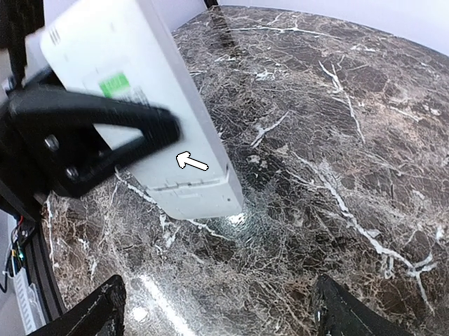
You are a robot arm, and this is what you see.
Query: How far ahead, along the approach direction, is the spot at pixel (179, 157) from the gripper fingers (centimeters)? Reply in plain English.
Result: About 4.9 centimetres.
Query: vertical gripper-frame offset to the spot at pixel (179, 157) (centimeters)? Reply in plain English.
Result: Nudge it 4.0 centimetres up.
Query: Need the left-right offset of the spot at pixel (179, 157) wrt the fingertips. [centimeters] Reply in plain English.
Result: Should be 2.0 centimetres left.
